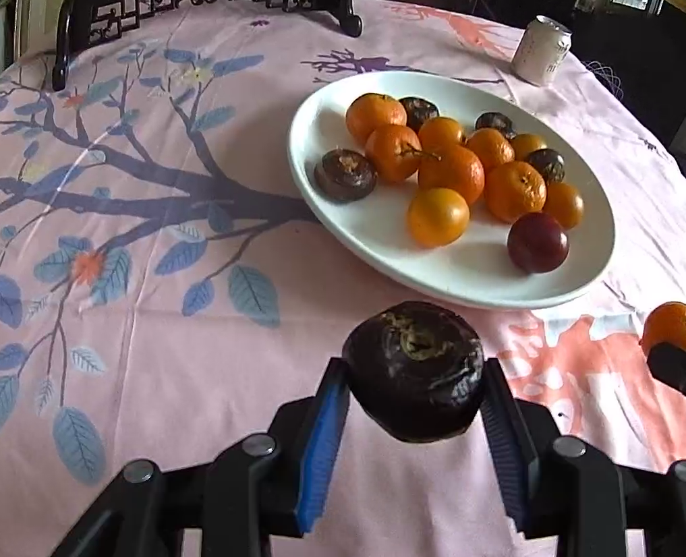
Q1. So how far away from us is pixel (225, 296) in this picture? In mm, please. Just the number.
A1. 229

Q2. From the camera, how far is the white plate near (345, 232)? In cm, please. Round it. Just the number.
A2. 22

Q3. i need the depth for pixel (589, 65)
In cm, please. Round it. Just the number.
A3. 104

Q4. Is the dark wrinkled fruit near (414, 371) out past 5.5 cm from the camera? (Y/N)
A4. Y

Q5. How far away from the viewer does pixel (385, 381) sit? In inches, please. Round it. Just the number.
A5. 4

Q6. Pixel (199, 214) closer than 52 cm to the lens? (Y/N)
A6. Y

